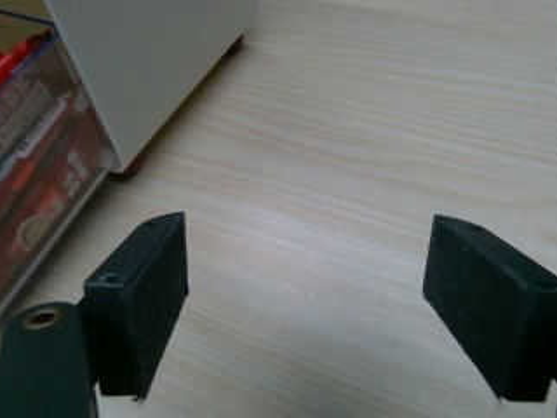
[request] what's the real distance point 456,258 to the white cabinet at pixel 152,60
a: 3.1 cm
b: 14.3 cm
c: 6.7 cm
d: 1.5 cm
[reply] b
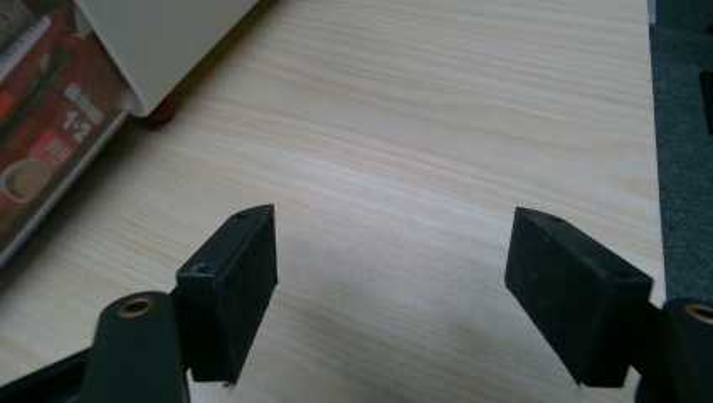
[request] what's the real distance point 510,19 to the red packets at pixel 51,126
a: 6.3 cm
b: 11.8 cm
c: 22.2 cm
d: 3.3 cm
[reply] c
